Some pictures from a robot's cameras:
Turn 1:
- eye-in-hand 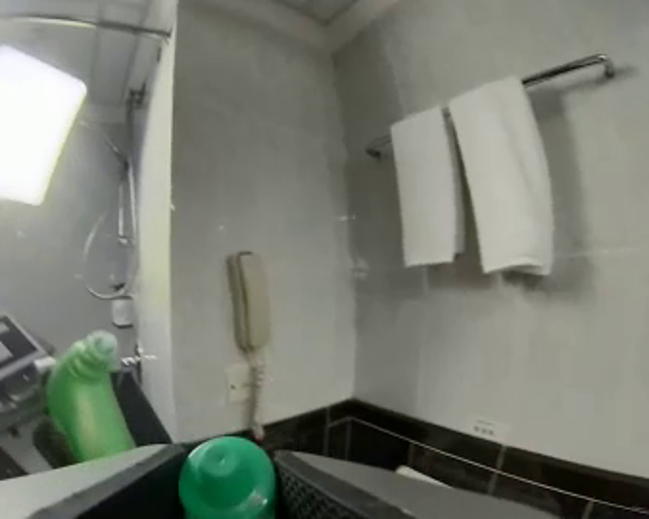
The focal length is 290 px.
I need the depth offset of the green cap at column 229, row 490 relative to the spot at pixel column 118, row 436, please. roughly -6.3 centimeters
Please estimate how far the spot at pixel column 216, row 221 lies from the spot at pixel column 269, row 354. roughly 34.4 centimeters
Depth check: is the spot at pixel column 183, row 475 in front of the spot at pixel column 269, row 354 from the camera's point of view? yep
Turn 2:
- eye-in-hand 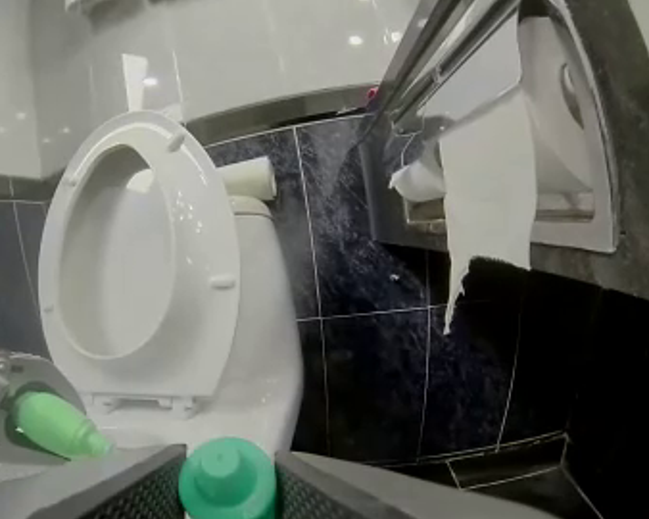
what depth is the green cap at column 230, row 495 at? roughly 7.2 centimeters
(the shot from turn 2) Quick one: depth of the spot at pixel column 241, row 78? roughly 56.0 centimeters
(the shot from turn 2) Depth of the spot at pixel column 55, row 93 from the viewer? roughly 51.7 centimeters
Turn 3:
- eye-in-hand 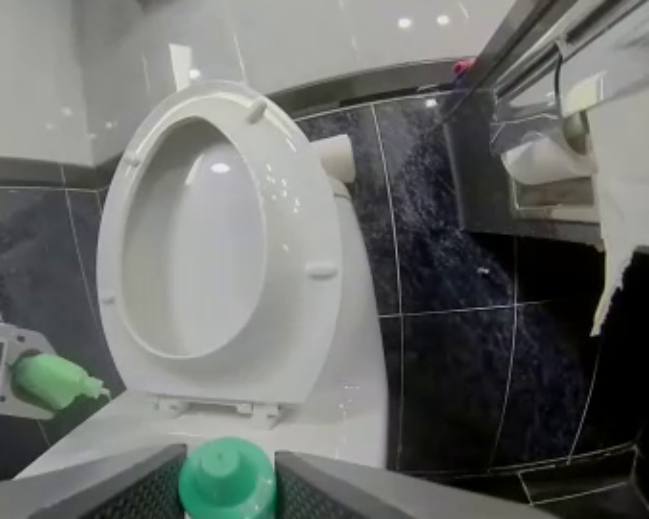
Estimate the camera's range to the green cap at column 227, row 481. roughly 7.2 centimeters
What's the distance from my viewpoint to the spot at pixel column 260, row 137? roughly 32.0 centimeters
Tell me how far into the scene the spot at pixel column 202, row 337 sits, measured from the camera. roughly 34.6 centimeters
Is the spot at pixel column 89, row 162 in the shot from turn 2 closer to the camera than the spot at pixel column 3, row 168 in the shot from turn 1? yep
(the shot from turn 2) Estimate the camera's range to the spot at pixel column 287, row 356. roughly 45.7 centimeters
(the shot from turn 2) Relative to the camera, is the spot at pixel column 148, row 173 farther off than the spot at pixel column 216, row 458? yep
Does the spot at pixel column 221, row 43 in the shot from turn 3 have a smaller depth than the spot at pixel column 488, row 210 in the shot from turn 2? nope
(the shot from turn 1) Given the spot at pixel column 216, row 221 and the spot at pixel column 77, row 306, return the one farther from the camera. the spot at pixel column 77, row 306
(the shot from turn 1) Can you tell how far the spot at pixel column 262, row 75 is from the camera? roughly 77.3 centimeters
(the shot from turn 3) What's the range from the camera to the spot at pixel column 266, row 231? roughly 28.8 centimeters
